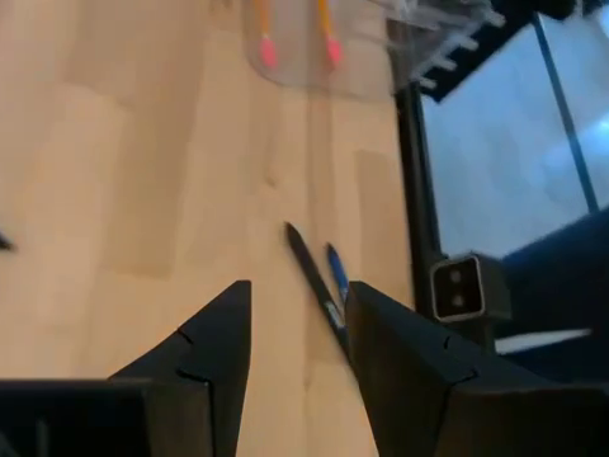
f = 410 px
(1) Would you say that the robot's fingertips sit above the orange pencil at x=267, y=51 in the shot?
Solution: No.
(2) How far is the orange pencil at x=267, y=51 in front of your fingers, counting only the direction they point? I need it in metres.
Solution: To be level with the orange pencil at x=267, y=51, the gripper must still advance 0.298 m.
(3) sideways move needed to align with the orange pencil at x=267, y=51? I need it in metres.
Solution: In the left-right direction, the orange pencil at x=267, y=51 is displaced from the claw by 0.006 m to the left.
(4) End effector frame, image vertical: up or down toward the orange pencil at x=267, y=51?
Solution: In the camera picture, the jaws need to travel toward the orange pencil at x=267, y=51 by going up.
